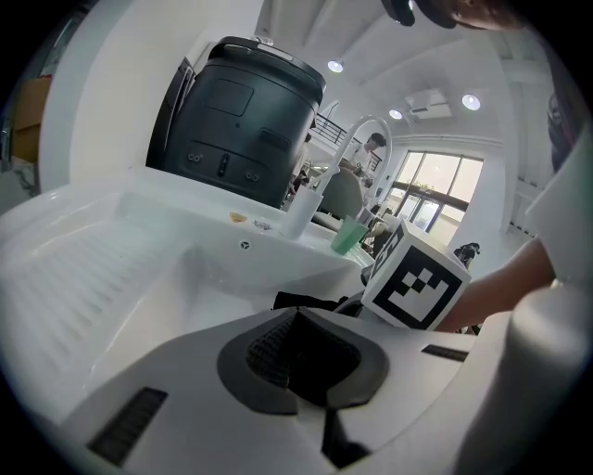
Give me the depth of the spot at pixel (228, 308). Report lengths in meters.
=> approximately 0.245 meters
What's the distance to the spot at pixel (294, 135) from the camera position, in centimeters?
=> approximately 48.2 centimeters
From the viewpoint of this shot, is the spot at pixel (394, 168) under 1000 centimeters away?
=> yep
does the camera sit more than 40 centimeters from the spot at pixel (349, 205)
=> yep
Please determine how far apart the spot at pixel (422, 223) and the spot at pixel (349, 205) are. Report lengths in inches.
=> approximately 206.2 inches
